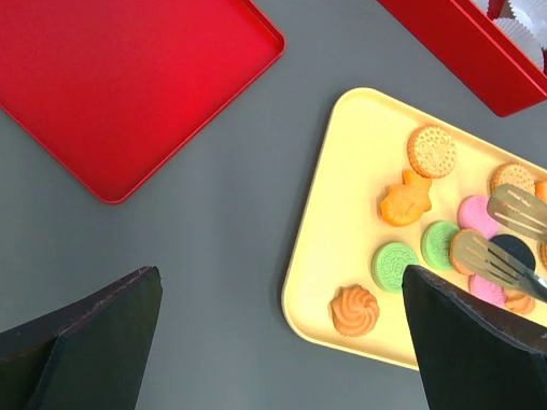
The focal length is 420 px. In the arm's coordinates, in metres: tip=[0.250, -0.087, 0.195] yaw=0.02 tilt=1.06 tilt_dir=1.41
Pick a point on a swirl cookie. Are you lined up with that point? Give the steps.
Swirl cookie: at (354, 310)
Spot straight below the gripper: (209, 284)
Error right in the image ≈ 0.115 m
Error up in the image ≈ -0.019 m
Image right, in the arm's axes = (cos(yaw), sin(yaw)) = (cos(0.02), sin(0.02)) = (1.000, 0.020)
Image up, in the arm's axes = (-sin(yaw), cos(yaw)) = (-0.020, 1.000)
Move = error right · image right + error up · image up = 0.115 · (1.000, 0.020) + (-0.019) · (-0.020, 1.000) = (0.115, -0.017) m
Target = tip + move = (0.250, -0.087) + (0.115, -0.017) = (0.365, -0.104) m
Length of the move = √(0.115² + (-0.017)²) = 0.116 m
Lined up (within 0.02 m)? 0.116 ≥ 0.02, so no
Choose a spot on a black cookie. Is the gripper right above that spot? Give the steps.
Black cookie: at (510, 243)
Spot straight below the gripper: (209, 284)
Error right in the image ≈ 0.273 m
Error up in the image ≈ 0.039 m
Image right, in the arm's axes = (cos(yaw), sin(yaw)) = (cos(0.02), sin(0.02)) = (1.000, 0.020)
Image up, in the arm's axes = (-sin(yaw), cos(yaw)) = (-0.020, 1.000)
Move = error right · image right + error up · image up = 0.273 · (1.000, 0.020) + 0.039 · (-0.020, 1.000) = (0.272, 0.044) m
Target = tip + move = (0.250, -0.087) + (0.272, 0.044) = (0.522, -0.043) m
Length of the move = √(0.272² + 0.044²) = 0.276 m
Lined up (within 0.02 m)? 0.276 ≥ 0.02, so no
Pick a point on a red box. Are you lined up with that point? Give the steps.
Red box: at (462, 36)
Spot straight below the gripper: (209, 284)
Error right in the image ≈ 0.205 m
Error up in the image ≈ 0.214 m
Image right, in the arm's axes = (cos(yaw), sin(yaw)) = (cos(0.02), sin(0.02)) = (1.000, 0.020)
Image up, in the arm's axes = (-sin(yaw), cos(yaw)) = (-0.020, 1.000)
Move = error right · image right + error up · image up = 0.205 · (1.000, 0.020) + 0.214 · (-0.020, 1.000) = (0.201, 0.218) m
Target = tip + move = (0.250, -0.087) + (0.201, 0.218) = (0.451, 0.131) m
Length of the move = √(0.201² + 0.218²) = 0.297 m
Lined up (within 0.02 m)? 0.297 ≥ 0.02, so no
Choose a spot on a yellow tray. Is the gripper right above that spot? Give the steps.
Yellow tray: at (364, 159)
Spot straight below the gripper: (209, 284)
Error right in the image ≈ 0.131 m
Error up in the image ≈ 0.108 m
Image right, in the arm's axes = (cos(yaw), sin(yaw)) = (cos(0.02), sin(0.02)) = (1.000, 0.020)
Image up, in the arm's axes = (-sin(yaw), cos(yaw)) = (-0.020, 1.000)
Move = error right · image right + error up · image up = 0.131 · (1.000, 0.020) + 0.108 · (-0.020, 1.000) = (0.129, 0.111) m
Target = tip + move = (0.250, -0.087) + (0.129, 0.111) = (0.379, 0.024) m
Length of the move = √(0.129² + 0.111²) = 0.170 m
Lined up (within 0.02 m)? 0.170 ≥ 0.02, so no
